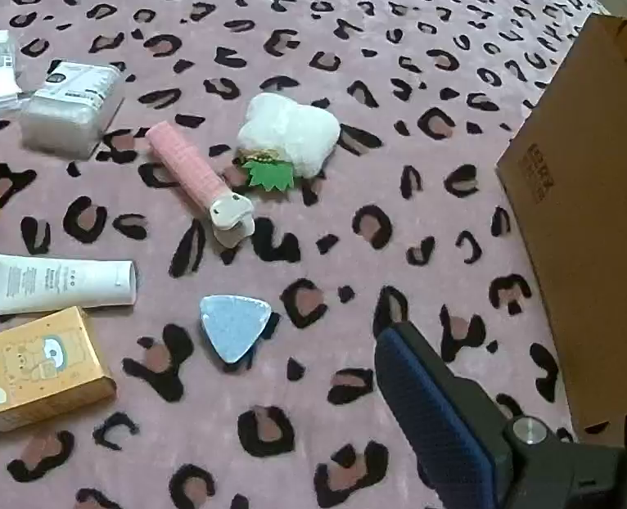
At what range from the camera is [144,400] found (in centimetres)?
27.8

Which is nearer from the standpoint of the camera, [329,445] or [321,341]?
[329,445]

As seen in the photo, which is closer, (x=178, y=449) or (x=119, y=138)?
(x=178, y=449)

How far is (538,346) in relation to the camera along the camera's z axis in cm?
34.3

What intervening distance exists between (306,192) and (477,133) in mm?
179

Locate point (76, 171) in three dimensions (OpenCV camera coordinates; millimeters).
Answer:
(-176, -60, 341)

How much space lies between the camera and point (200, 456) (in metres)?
0.27

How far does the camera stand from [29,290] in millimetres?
277

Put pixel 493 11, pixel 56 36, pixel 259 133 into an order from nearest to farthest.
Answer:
pixel 259 133 → pixel 56 36 → pixel 493 11

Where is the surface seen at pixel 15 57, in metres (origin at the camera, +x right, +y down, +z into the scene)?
(-0.269, -0.179, 0.375)

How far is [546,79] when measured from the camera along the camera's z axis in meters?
0.50

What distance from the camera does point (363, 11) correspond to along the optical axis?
0.52 meters

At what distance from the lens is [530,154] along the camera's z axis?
360mm

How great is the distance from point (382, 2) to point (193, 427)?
0.50m

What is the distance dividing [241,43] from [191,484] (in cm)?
38.9

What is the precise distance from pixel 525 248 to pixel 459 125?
0.415ft

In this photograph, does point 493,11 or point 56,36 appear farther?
point 493,11

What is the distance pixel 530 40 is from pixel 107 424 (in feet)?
2.01

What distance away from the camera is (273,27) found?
0.47 m

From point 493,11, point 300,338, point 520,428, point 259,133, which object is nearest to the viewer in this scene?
point 520,428

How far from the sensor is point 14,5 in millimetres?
435

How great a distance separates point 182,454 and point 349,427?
0.10 meters

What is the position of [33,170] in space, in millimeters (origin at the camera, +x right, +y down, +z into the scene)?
(-210, -61, 333)
